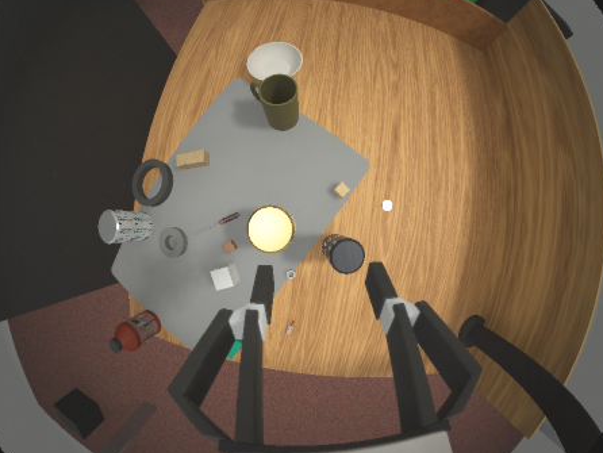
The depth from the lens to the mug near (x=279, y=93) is 403 mm.
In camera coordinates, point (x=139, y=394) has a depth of 1267 mm.
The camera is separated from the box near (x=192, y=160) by 416 mm.
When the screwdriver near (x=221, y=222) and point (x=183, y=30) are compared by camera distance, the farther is point (x=183, y=30).
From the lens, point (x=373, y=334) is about 461 mm away.
